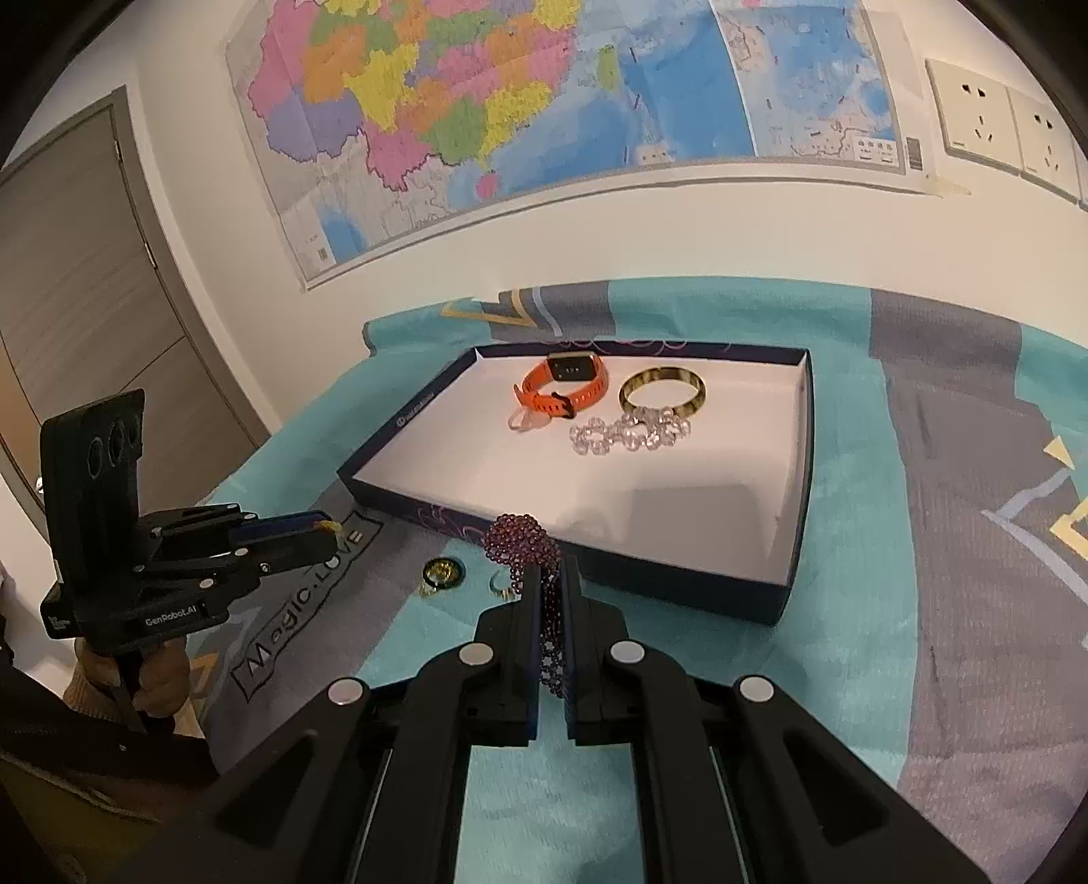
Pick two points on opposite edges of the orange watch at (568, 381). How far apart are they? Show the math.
Physical span: about 6.9 cm
Edge pixels: (527, 409), (600, 360)
Span in the image = sqrt((600 - 527)^2 + (409 - 360)^2) = 88 px
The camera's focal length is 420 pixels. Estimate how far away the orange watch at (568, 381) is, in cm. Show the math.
Distance from the camera = focal length * physical span / span in the image = 420 * 6.9 / 88 = 32.9 cm
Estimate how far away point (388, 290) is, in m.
0.571
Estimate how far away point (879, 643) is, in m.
0.121
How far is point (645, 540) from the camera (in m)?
0.205
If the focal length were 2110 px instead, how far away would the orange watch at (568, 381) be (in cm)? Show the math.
Distance from the camera = focal length * physical span / span in the image = 2110 * 6.9 / 88 = 165.4 cm
